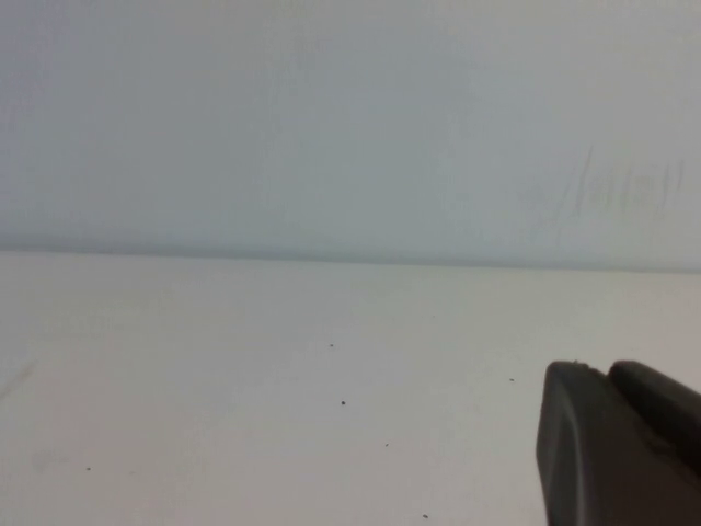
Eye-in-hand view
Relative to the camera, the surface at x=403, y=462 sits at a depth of 48.0cm.
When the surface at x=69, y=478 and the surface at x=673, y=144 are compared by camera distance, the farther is the surface at x=673, y=144.
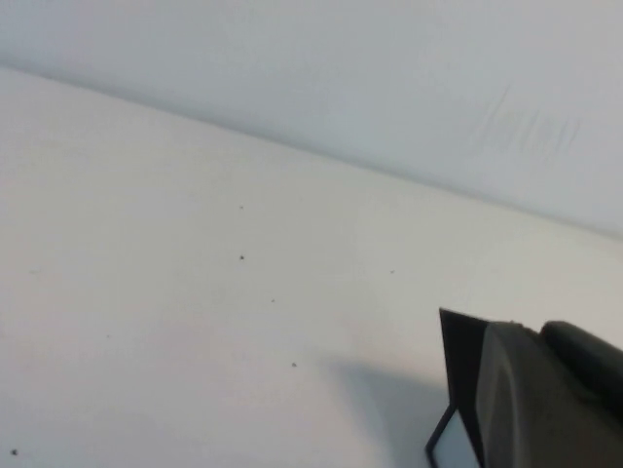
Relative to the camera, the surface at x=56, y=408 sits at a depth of 33.2cm.
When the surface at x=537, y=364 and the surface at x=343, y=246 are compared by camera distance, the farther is the surface at x=343, y=246.
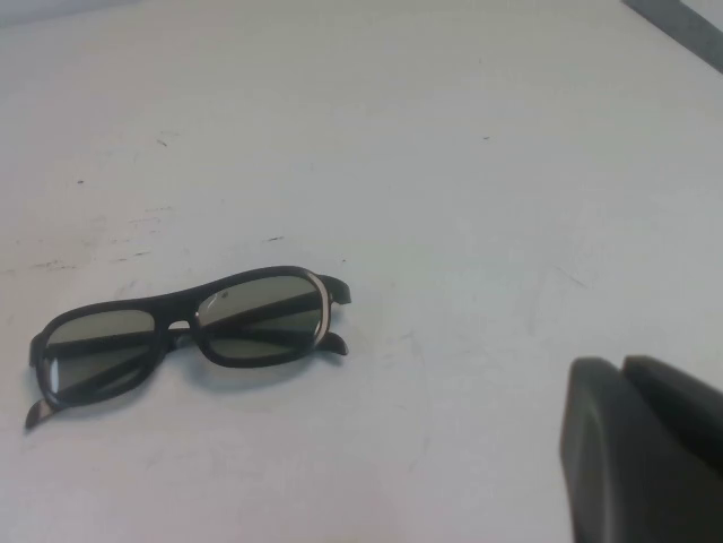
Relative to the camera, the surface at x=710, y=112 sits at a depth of 41.2cm.
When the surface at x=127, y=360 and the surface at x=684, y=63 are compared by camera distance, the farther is the surface at x=684, y=63.
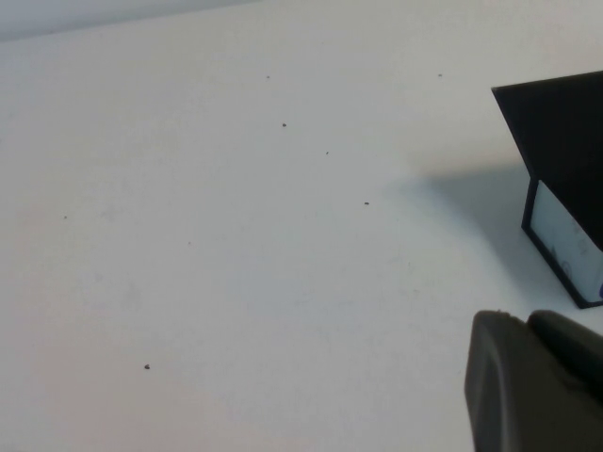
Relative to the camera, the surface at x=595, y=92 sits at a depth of 32.5cm.
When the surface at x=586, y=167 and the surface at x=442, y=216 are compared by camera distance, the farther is the surface at x=442, y=216.
